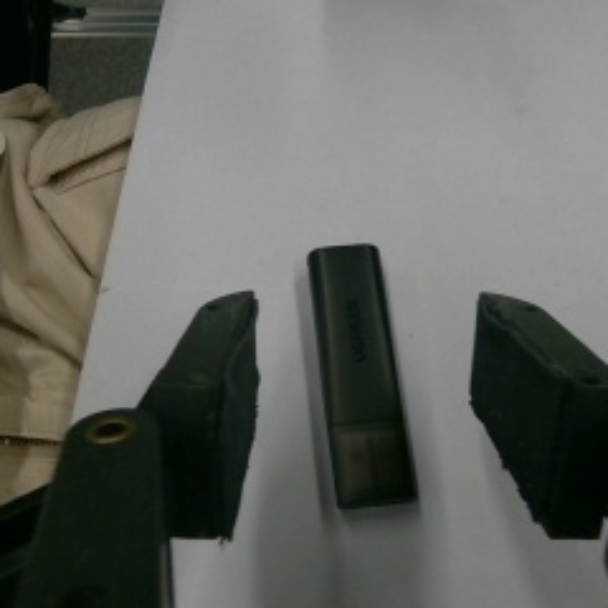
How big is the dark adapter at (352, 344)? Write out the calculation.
Physical span ≈ 6.2 cm
Opposite edges: (337, 246), (379, 506)
Span in pixels = sqrt((379 - 337)^2 + (506 - 246)^2) = 263 px
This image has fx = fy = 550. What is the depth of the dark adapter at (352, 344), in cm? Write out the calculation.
Distance from the camera = focal length * physical span / span in pixels = 550 * 6.2 / 263 = 13.0 cm
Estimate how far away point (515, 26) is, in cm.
20.3
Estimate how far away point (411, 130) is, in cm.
17.5
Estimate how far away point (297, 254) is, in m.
0.151
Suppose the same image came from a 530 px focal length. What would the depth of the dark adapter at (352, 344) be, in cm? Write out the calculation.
Distance from the camera = focal length * physical span / span in pixels = 530 * 6.2 / 263 = 12.5 cm
